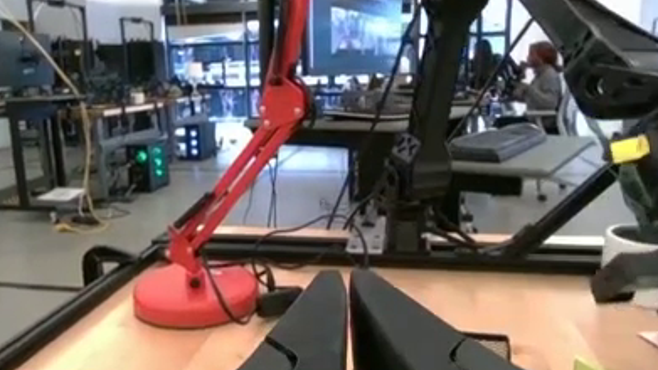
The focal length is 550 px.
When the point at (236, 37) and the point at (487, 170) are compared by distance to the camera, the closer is the point at (487, 170).
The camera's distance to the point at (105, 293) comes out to 25 inches.
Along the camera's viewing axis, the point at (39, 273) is 115 inches out.
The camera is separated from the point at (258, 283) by 25 inches.
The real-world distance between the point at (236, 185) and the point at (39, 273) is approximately 112 inches.
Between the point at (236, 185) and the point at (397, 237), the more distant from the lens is the point at (397, 237).
